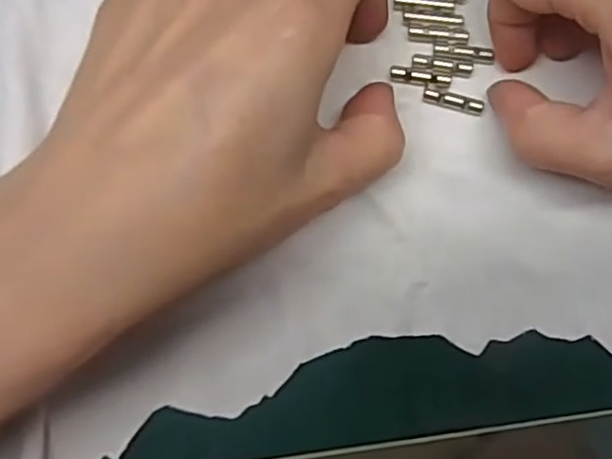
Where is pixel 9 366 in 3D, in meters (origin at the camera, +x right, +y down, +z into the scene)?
(-0.059, 0.027, 0.162)

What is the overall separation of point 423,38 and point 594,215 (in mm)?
82

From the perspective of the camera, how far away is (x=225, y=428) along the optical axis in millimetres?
227

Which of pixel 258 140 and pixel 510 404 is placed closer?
pixel 258 140

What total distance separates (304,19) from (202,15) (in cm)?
2.3

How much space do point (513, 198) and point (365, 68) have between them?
65mm

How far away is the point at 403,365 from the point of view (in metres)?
0.22

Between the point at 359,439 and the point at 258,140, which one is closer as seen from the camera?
the point at 258,140

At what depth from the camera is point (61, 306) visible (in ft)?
0.53

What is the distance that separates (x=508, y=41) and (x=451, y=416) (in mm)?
122

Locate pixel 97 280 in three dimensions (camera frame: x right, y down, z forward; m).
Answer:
(-0.042, 0.010, 0.159)

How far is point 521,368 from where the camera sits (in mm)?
221

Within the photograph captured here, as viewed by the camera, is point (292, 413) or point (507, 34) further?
point (292, 413)

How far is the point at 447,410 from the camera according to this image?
8.75 inches

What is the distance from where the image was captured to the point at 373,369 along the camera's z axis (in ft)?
0.73

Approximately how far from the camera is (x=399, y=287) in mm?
223

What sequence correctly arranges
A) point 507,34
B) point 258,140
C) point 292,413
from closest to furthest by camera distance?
point 258,140
point 507,34
point 292,413

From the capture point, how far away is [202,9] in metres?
0.16

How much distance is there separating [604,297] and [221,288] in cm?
12.4

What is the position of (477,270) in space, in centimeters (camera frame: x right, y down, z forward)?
(5.7, 1.4, 22.3)

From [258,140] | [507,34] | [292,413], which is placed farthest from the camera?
[292,413]

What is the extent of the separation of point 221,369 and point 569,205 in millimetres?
122

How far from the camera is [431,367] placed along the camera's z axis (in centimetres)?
22.2
